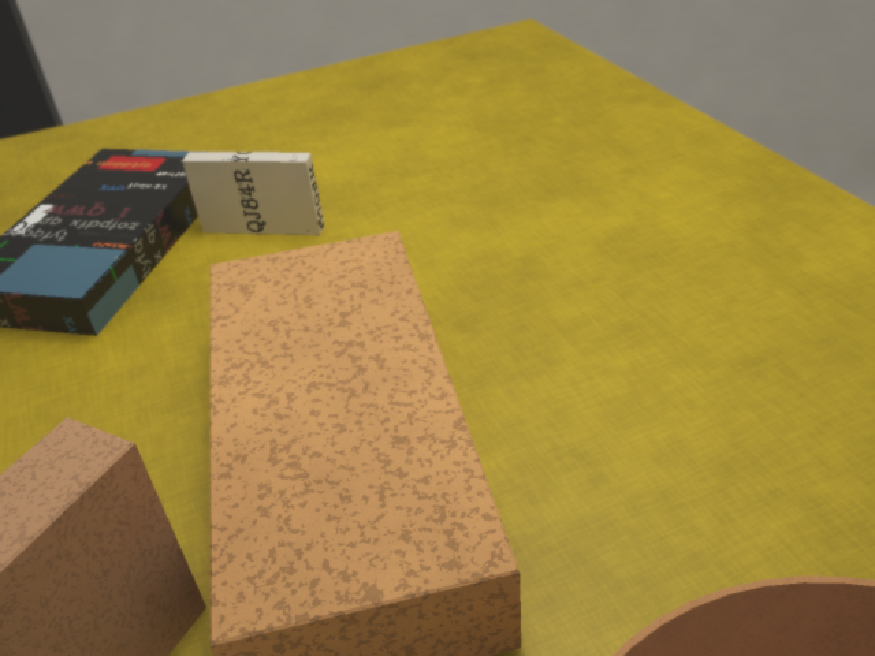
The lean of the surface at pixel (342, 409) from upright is 90°.
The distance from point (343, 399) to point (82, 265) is 8.0 inches.
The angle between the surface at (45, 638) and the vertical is 0°.
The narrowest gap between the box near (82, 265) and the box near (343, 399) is 2.7 inches.
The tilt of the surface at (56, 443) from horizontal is 0°.
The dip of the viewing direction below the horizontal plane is 38°.
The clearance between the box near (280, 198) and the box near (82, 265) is 0.4 inches.
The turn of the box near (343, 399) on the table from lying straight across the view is 78°.
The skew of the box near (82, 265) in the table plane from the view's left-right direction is 77°.
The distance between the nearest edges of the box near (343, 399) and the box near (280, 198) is 3.1 inches.
